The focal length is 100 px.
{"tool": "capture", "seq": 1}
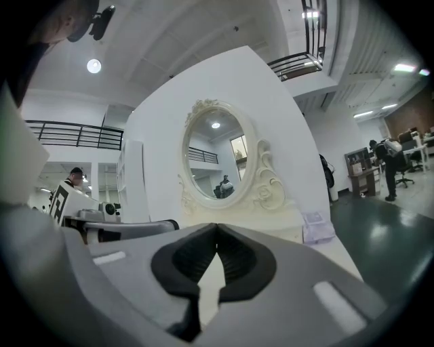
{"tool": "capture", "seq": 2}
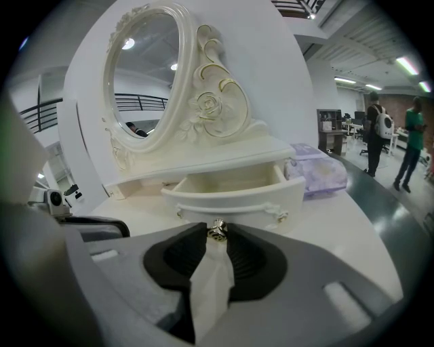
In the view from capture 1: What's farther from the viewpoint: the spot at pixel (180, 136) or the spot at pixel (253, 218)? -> The spot at pixel (180, 136).
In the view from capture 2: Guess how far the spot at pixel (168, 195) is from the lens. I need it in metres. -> 0.126m.
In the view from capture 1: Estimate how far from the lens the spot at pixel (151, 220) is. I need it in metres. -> 1.109m.
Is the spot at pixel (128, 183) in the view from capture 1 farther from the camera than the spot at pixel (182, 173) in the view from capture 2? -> Yes.
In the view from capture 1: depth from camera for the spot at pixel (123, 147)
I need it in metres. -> 1.170m.
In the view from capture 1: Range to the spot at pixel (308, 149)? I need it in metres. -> 0.350m.
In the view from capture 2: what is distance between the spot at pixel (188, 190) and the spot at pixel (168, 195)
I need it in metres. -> 0.047m.
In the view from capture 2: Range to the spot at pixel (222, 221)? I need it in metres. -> 0.108m.
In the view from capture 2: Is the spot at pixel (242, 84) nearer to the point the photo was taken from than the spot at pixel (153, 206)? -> Yes.
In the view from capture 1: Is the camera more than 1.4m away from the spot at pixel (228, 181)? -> No.
